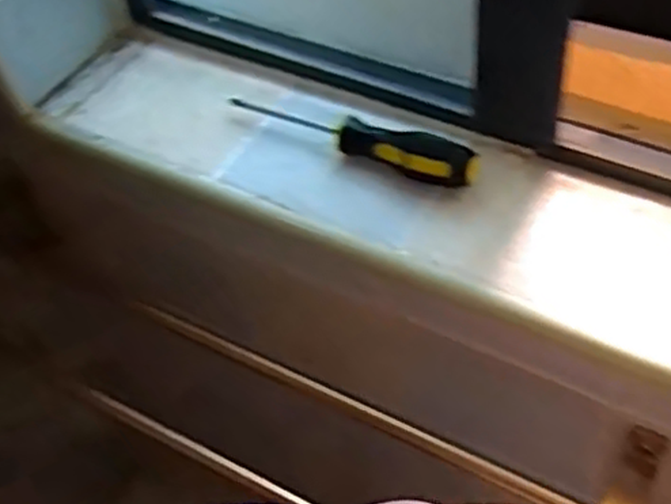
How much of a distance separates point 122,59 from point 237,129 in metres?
0.151

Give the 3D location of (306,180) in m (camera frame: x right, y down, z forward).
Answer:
(-0.020, -0.051, 0.568)

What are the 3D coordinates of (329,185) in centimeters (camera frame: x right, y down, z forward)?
(-0.4, -4.7, 56.6)

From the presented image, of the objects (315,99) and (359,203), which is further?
(315,99)

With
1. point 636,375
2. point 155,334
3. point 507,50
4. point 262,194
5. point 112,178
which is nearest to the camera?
point 636,375

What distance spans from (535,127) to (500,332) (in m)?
0.156

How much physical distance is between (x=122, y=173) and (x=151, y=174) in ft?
0.114

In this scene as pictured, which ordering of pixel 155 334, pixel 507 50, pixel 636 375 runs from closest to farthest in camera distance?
pixel 636 375 → pixel 507 50 → pixel 155 334

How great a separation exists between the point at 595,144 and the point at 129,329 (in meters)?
0.487

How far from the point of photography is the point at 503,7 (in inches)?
19.25

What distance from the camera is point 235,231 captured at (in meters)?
0.619

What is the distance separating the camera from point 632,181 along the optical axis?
0.534m

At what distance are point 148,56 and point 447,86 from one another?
270 millimetres

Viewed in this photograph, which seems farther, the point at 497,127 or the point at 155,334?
the point at 155,334

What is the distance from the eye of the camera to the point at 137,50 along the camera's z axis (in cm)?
68.8

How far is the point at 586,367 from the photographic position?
1.518 feet

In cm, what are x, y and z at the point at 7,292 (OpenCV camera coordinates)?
(-29.4, 3.5, 76.1)

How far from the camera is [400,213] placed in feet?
1.782

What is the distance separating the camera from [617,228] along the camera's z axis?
0.500 meters

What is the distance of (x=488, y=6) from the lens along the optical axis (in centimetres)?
48.5

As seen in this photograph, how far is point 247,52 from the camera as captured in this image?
25.08 inches

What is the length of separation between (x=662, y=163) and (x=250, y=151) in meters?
0.294

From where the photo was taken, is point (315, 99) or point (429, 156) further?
point (315, 99)
